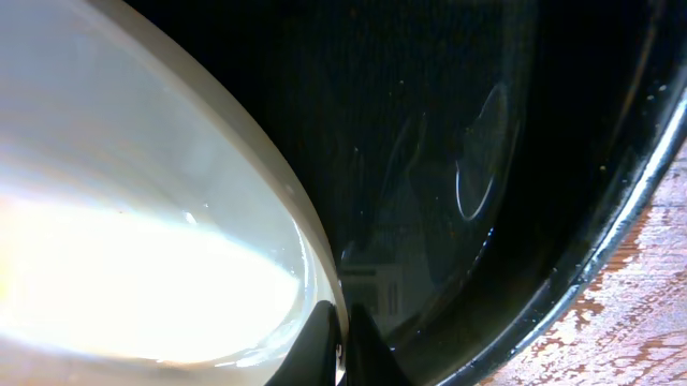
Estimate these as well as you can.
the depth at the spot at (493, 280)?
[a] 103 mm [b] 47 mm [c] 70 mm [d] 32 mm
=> [a]
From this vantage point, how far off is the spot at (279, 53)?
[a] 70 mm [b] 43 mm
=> [a]
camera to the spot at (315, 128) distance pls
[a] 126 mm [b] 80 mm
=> [b]
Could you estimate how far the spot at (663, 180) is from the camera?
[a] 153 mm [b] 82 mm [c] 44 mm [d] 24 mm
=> [b]
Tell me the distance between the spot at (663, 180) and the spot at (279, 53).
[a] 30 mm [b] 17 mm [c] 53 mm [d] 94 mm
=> [d]
